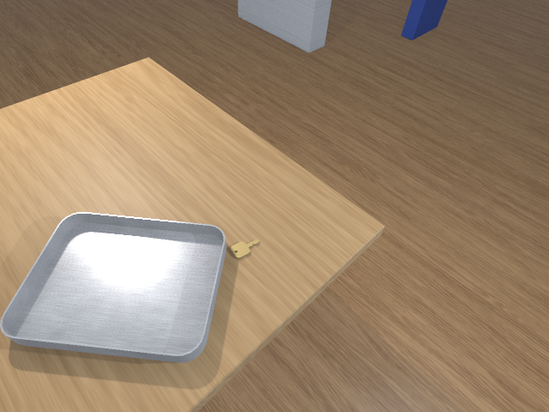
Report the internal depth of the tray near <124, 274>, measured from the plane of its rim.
approx. 2.4 cm
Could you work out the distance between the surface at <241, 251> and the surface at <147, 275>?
approx. 13.6 cm
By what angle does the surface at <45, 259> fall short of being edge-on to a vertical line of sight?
approx. 1°
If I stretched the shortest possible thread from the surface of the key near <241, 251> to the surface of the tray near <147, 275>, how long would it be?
approx. 0.7 cm
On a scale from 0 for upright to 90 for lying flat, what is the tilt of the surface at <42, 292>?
approx. 90°
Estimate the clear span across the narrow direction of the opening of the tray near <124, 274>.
approx. 18.5 cm
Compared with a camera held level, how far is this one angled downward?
approx. 50°
